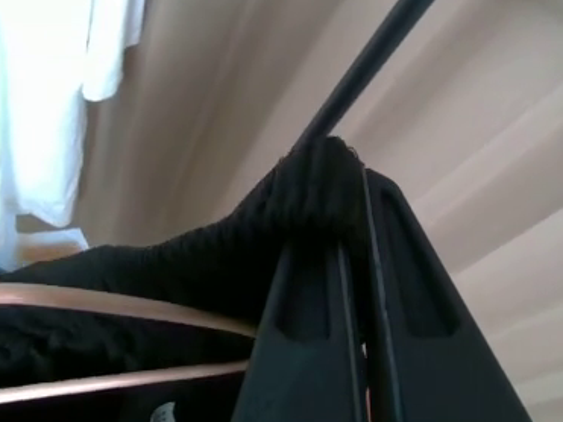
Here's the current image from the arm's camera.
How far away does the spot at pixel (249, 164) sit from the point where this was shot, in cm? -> 80.4 cm
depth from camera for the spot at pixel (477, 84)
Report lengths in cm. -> 59.8 cm
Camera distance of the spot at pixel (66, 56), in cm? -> 60.7 cm
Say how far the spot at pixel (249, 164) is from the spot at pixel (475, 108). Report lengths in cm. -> 35.6 cm
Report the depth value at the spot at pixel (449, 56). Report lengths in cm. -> 59.6 cm
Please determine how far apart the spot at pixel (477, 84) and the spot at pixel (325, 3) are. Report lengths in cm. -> 21.2 cm
